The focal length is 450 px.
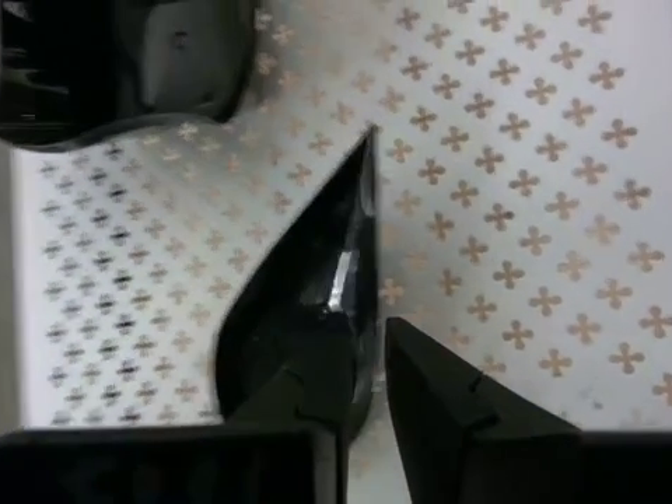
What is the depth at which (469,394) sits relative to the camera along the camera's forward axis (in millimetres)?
68

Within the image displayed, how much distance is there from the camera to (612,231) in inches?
4.54

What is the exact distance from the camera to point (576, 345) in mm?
116

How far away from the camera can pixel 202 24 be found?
15.5cm

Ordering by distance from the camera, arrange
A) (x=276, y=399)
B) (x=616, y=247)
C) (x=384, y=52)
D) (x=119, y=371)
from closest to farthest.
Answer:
1. (x=276, y=399)
2. (x=616, y=247)
3. (x=384, y=52)
4. (x=119, y=371)

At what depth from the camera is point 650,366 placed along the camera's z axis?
0.110 metres

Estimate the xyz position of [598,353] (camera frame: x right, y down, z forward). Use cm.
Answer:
(6.6, 2.6, 11.4)

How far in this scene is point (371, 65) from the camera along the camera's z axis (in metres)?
0.139

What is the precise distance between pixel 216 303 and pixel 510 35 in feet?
0.391

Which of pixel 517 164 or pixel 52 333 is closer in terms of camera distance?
pixel 517 164

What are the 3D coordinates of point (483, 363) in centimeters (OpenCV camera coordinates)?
(4.0, 3.0, 12.2)

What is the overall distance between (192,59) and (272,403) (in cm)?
13.3

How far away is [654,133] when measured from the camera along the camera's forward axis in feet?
0.374

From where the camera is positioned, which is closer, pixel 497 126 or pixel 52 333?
pixel 497 126

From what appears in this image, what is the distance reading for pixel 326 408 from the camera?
6.3cm

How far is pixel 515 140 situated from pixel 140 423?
0.150m

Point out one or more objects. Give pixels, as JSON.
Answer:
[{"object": "black teardrop plate", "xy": [314, 296]}]
